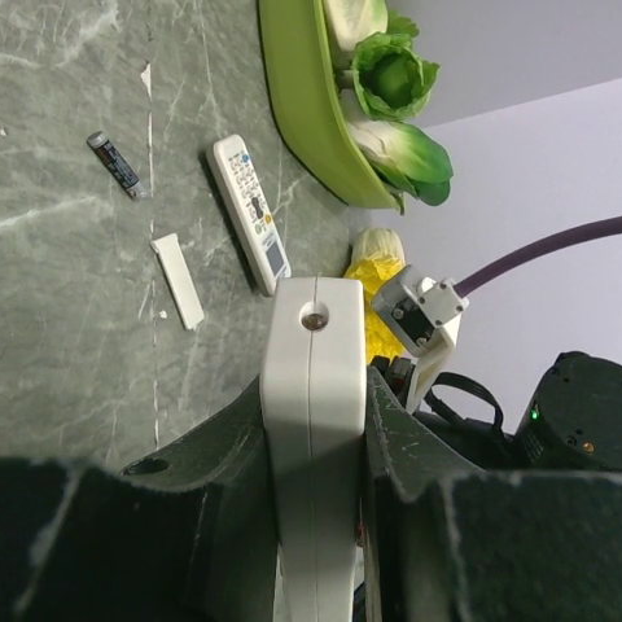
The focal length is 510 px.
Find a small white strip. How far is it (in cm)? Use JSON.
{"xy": [178, 280], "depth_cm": 33.6}
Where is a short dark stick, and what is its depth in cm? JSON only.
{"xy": [117, 163], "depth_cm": 28.9}
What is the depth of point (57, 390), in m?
0.234
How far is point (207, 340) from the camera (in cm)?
36.0
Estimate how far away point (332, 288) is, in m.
0.111
